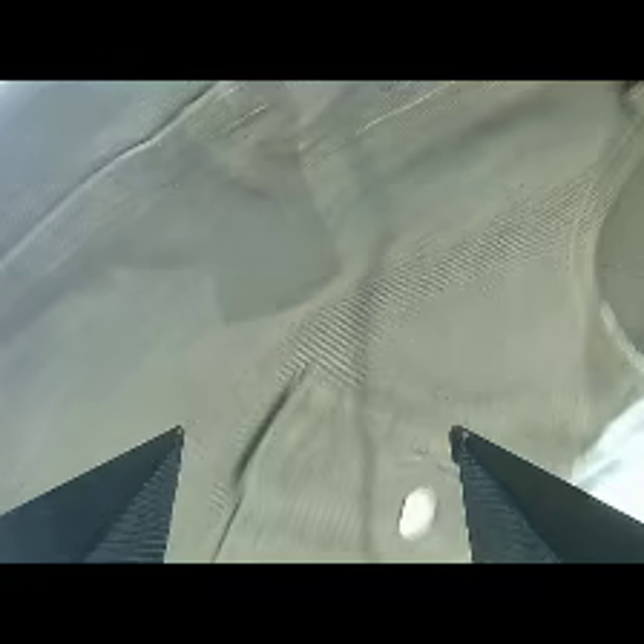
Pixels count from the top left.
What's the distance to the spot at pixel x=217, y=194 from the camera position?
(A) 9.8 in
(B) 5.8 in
(A)
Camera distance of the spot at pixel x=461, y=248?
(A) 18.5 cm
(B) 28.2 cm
(B)
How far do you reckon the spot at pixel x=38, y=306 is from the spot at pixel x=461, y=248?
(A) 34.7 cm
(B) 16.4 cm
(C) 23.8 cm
(B)
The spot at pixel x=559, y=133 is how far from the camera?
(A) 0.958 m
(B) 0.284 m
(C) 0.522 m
(B)
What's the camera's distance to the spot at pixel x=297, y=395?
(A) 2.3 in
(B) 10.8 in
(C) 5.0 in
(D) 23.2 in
(B)
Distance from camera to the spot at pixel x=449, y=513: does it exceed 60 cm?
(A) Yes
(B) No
(B)
